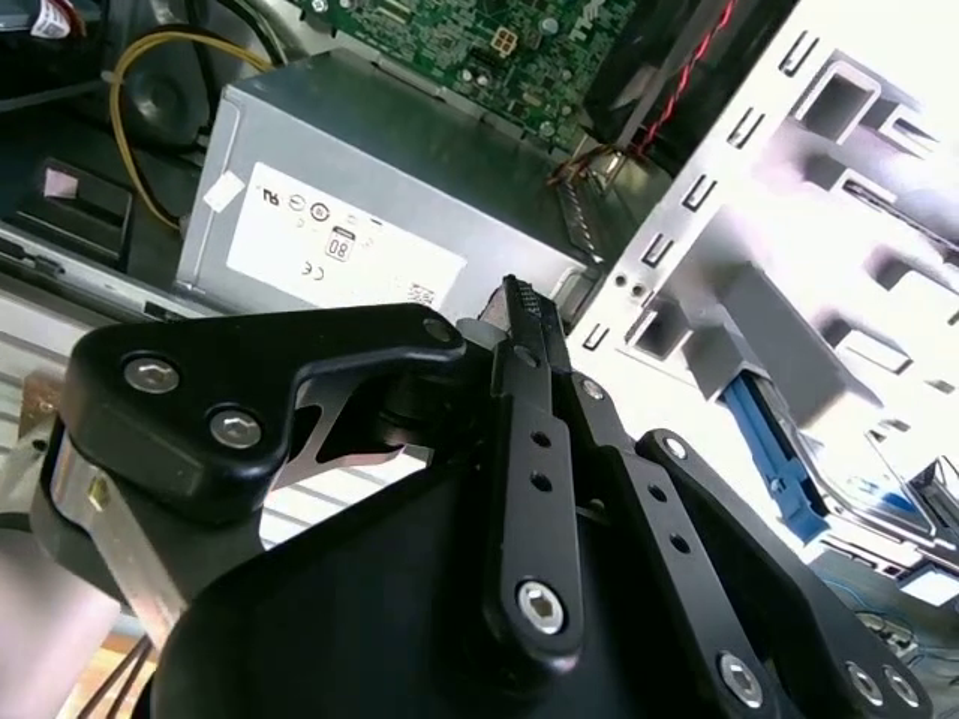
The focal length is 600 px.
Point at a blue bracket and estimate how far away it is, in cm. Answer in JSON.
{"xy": [784, 472], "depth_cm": 30.4}
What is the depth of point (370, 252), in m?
0.213
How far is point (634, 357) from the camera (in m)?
0.414
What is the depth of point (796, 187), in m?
0.342
